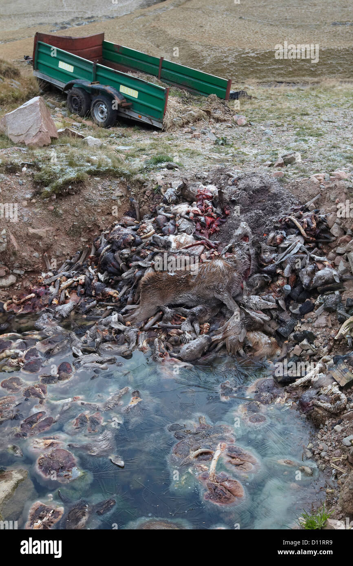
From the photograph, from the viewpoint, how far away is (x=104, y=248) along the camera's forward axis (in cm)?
765

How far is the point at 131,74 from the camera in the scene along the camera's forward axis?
12797 millimetres

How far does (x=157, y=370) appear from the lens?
5.89m

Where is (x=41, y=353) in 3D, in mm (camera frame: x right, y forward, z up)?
(-1991, 6270, -1039)

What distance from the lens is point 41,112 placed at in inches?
358

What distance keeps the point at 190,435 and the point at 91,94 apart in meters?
9.42

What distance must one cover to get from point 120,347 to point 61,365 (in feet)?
2.85

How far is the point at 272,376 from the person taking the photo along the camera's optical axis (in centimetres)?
575

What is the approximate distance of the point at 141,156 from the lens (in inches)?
369

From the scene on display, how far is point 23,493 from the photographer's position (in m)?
4.33

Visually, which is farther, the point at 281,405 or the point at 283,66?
the point at 283,66

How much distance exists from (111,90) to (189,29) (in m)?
14.9

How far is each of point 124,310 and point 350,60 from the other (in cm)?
1802

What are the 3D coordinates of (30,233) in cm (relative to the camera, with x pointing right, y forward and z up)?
(-264, 768, 90)

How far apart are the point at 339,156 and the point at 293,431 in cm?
635

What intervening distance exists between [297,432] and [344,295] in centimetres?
225

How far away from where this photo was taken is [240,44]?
2042 centimetres

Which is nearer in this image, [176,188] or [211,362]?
[211,362]

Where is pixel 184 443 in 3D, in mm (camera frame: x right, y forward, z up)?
(90, 4797, -1818)

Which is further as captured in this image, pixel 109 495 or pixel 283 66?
pixel 283 66

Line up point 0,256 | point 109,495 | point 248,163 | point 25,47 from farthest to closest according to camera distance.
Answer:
point 25,47
point 248,163
point 0,256
point 109,495

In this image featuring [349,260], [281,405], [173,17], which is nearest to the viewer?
[281,405]

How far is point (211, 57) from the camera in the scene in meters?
19.1
